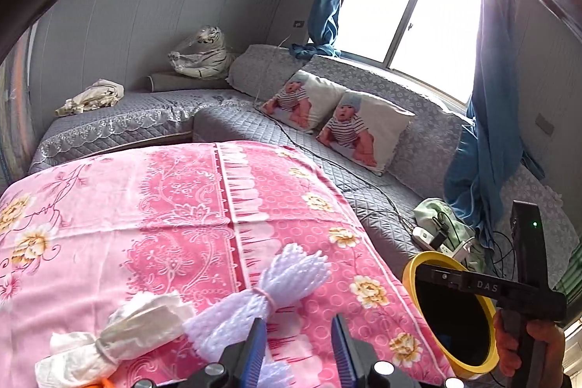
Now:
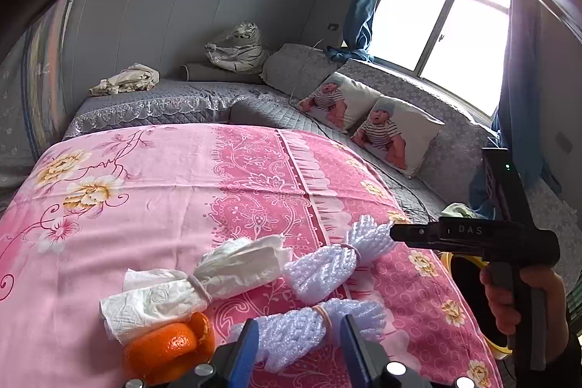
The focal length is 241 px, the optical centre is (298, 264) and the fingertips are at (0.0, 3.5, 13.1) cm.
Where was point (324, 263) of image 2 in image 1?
[226, 317]
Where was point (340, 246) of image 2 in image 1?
[251, 292]
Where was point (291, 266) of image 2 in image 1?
[191, 323]
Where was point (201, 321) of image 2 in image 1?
out of view
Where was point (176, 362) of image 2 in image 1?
out of view
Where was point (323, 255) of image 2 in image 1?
[227, 307]
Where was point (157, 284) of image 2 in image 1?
[73, 349]
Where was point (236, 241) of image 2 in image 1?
[142, 295]
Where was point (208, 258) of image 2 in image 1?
[111, 321]
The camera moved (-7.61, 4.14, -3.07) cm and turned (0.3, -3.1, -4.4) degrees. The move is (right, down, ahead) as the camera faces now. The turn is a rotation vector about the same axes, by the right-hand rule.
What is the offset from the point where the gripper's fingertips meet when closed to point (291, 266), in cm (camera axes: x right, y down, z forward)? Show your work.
Same point in image 1: (191, 323)
Lens distortion: too large to triangulate
Depth ≈ 21.7 cm
Right of the camera = (x - centre x) * depth / focal length = (291 - 298) * 21.7 / 241 = -0.6 cm
Down from the camera = (y - centre y) * depth / focal length = (266 - 264) * 21.7 / 241 = 0.2 cm
Offset = (right, down, depth) - fingertips = (-0.6, 0.2, 21.7) - (0.0, 3.5, 13.1) = (-0.6, -3.3, 8.6) cm
Between the fingers? no
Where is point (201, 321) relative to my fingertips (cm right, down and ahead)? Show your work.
Same point in image 1: out of view, so can't triangulate
Depth ≈ 15.2 cm
Right of the camera ≈ -6.6 cm
Down from the camera ≈ 3.9 cm
Offset = (right, down, depth) - fingertips = (-6.6, 3.9, 15.2) - (0.0, 3.5, 13.1) = (-6.6, 0.4, 2.1) cm
Between the fingers? no
